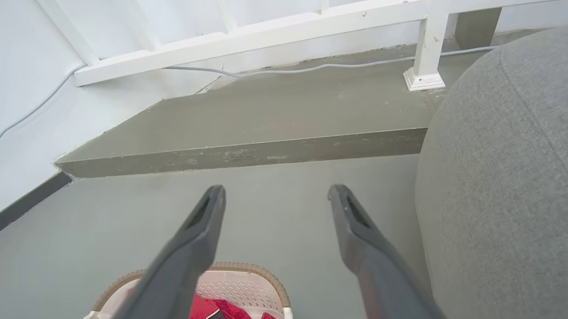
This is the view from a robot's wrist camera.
* **sensor-to-spot at pixel [473, 227] distance:** 21.0 centimetres
* **the basket located at [246, 279] z distance from camera:** 35.5 centimetres
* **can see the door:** no
* **3D distance between the spot at pixel [548, 75] and the white railing post located at [427, 43]:** 39.1 centimetres
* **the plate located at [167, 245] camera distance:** no plate in view
